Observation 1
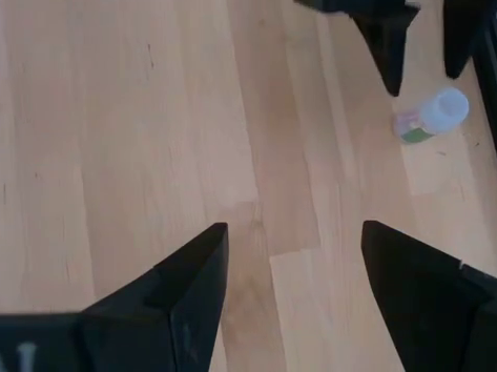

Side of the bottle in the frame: right.
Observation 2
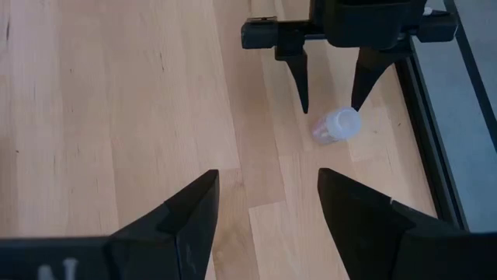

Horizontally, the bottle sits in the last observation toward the right.
